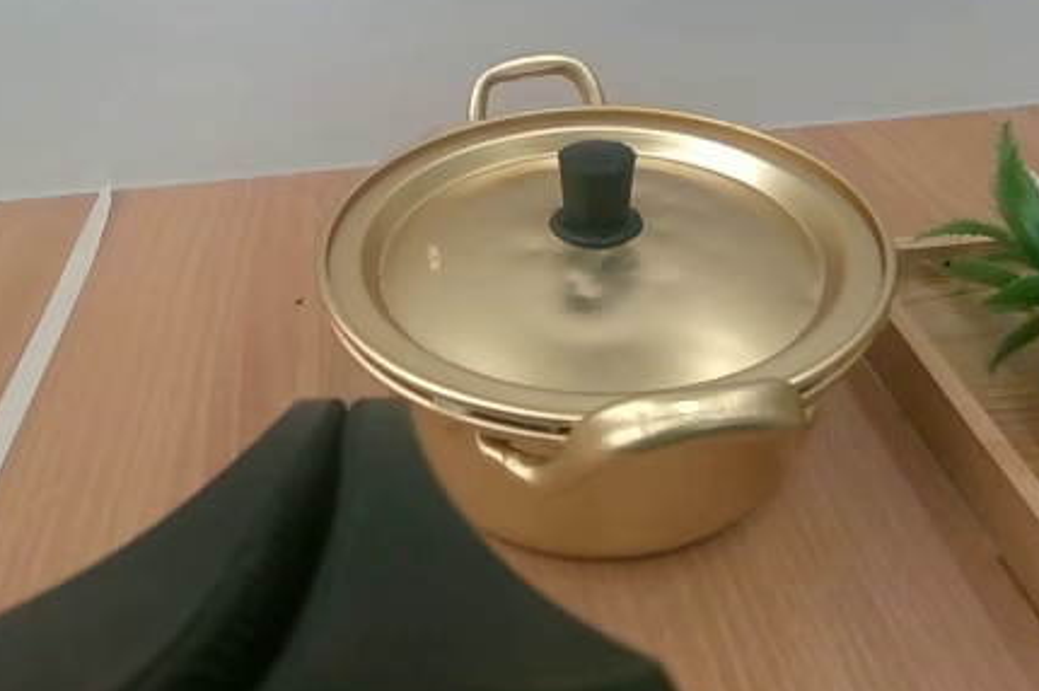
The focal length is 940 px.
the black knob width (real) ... 21 millimeters.
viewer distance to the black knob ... 274 millimeters.
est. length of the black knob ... 32 millimeters.
